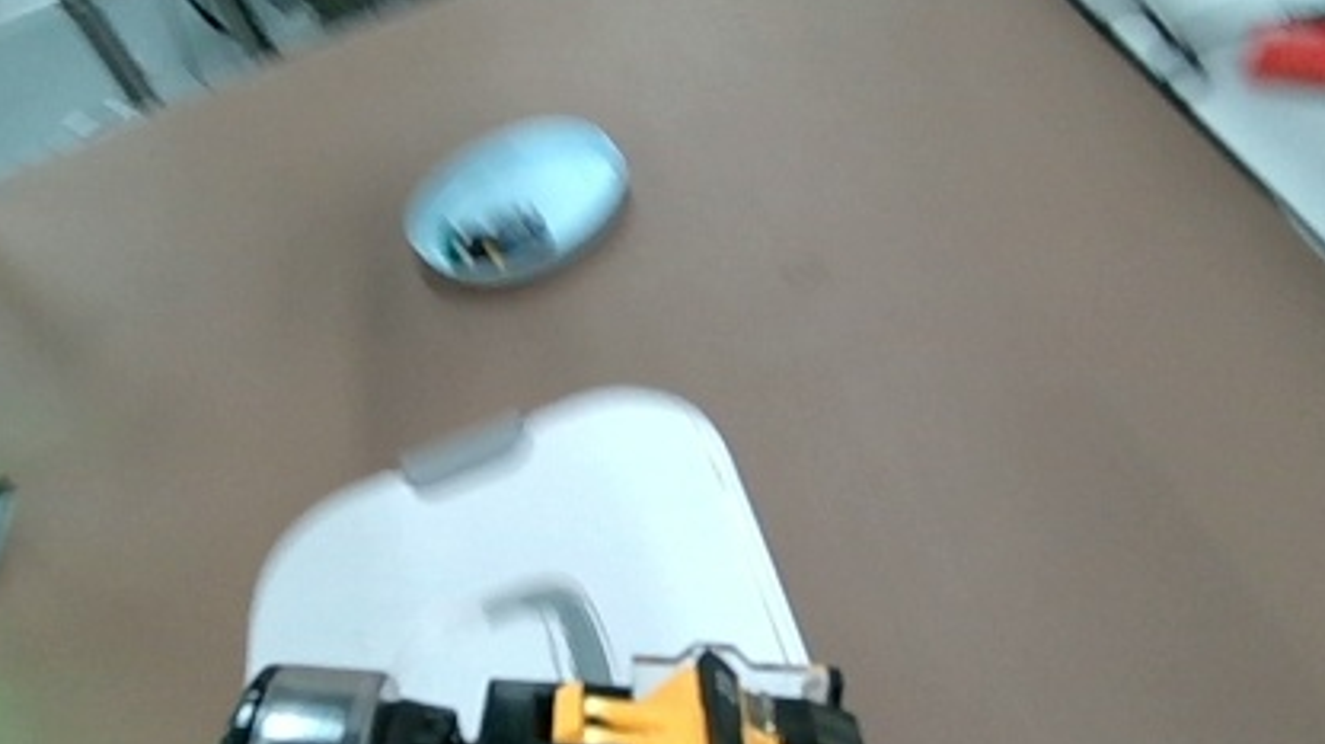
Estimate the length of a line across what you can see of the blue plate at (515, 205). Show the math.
Real size: about 19.2 cm
Edge pixels: (426, 266), (615, 140)
Size in the image = sqrt((615 - 426)^2 + (266 - 140)^2) = 227 px
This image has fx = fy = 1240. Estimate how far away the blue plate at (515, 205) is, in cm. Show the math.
Distance = focal length * real size / size in the image = 1240 * 19.2 / 227 = 104.9 cm
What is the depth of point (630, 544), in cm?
54.7
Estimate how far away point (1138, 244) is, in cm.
79.8
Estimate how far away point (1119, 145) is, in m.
0.87
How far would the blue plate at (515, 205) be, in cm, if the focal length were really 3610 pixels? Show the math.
Distance = focal length * real size / size in the image = 3610 * 19.2 / 227 = 305.3 cm
